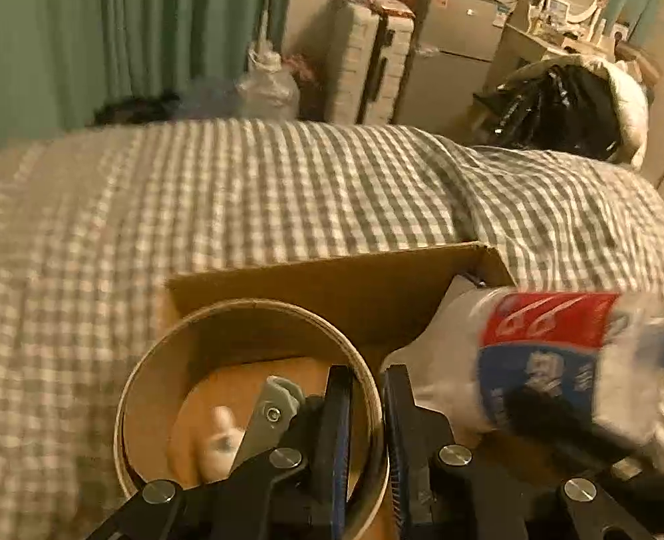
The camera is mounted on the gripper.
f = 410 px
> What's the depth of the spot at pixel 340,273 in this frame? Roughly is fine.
26 cm.
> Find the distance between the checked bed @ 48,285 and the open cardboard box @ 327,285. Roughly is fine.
26 cm.
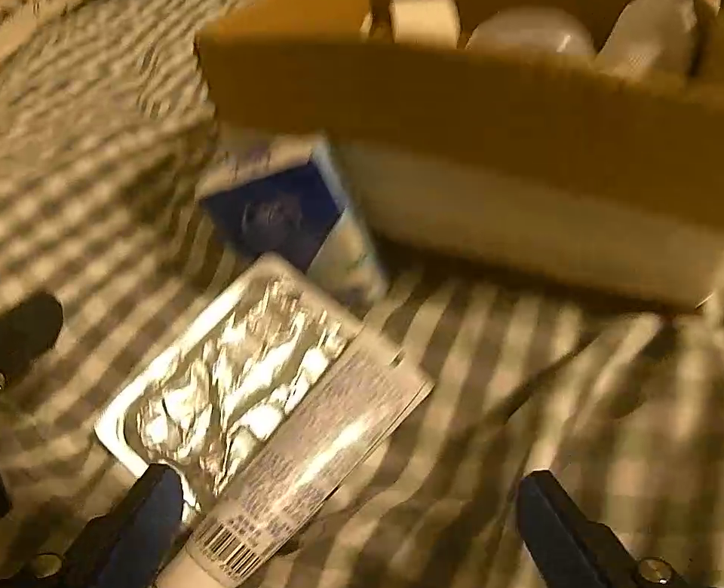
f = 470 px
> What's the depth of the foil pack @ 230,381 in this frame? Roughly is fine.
15 cm.
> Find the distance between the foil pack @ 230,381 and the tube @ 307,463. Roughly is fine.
4 cm.
